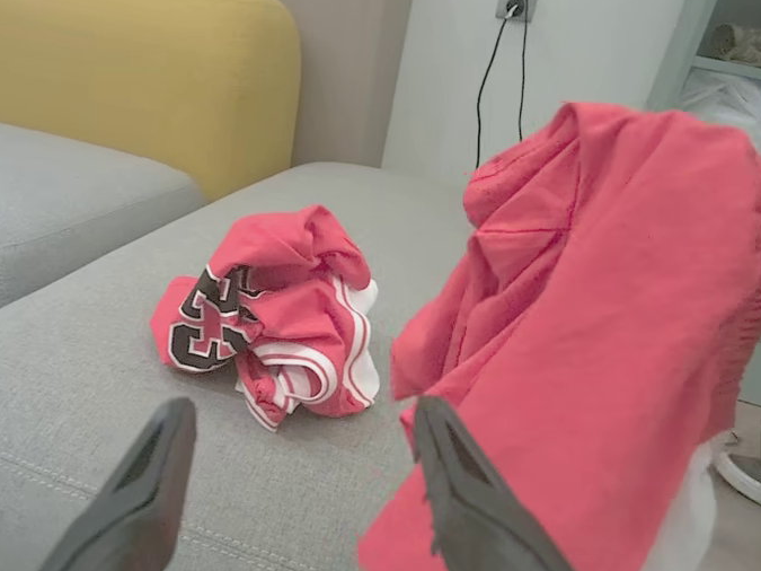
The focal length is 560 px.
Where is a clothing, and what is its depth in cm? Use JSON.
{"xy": [270, 312], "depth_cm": 39.6}
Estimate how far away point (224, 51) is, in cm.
106.9
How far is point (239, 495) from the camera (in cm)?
38.5
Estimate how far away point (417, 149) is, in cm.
143.0
